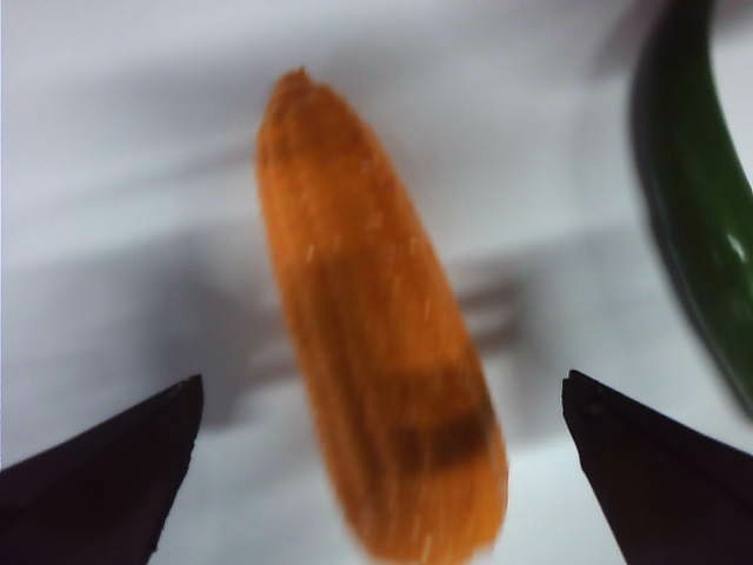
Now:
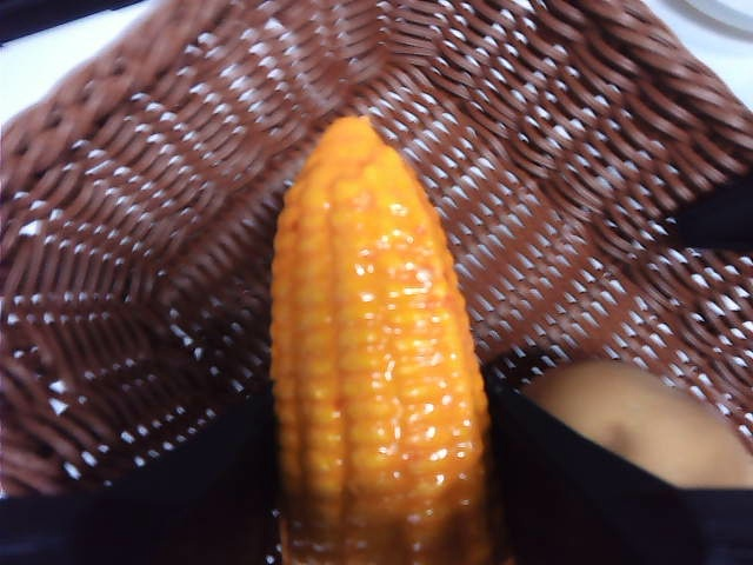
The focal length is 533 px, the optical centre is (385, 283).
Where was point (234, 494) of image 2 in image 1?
on the gripper
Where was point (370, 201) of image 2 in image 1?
moved
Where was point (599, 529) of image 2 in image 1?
on the gripper
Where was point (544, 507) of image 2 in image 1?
on the gripper
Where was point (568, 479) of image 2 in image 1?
on the gripper
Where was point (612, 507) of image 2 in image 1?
on the gripper
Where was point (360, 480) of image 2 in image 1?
moved
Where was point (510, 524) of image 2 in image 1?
on the gripper
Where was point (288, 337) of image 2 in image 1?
moved
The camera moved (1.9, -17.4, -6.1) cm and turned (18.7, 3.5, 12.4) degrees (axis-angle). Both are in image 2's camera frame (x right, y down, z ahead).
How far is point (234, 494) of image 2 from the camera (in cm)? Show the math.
Same point in image 1: it moves with the camera, so can't triangulate
Depth by eye ≈ 9.1 cm
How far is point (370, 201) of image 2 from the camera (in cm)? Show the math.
Same point in image 1: it moved, so can't triangulate
Depth by eye ≈ 10.9 cm
